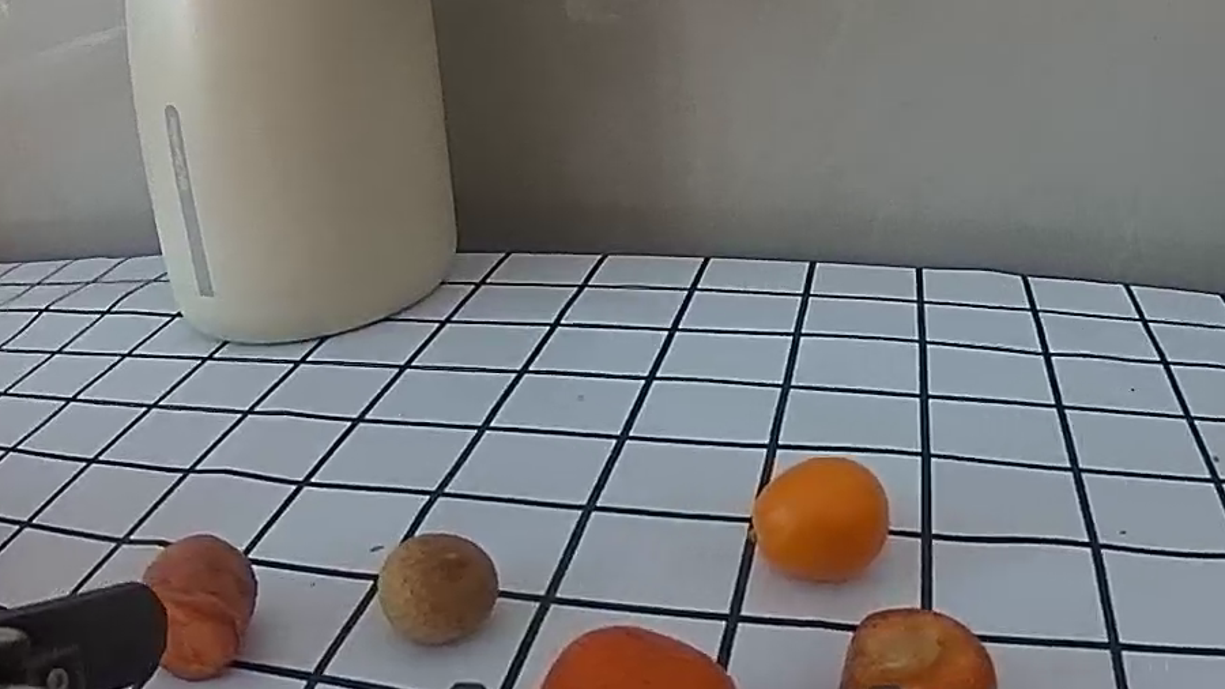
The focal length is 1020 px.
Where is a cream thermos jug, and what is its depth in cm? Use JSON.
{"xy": [283, 61], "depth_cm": 33.6}
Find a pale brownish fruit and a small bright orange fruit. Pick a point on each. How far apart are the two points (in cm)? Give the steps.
Pale brownish fruit: at (434, 584), depth ≈ 23.0 cm
Small bright orange fruit: at (821, 522), depth ≈ 24.3 cm
Difference across the image ≈ 9.1 cm
Depth difference = 24.3 - 23.0 = 1.3 cm
Distance = √(difference across the image² + depth difference²) = √(9.1² + 1.3²) = 9.2 cm
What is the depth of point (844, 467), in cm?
24.8
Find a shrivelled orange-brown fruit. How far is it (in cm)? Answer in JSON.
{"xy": [200, 578], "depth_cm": 22.4}
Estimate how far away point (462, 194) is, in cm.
48.7
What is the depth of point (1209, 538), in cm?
26.2
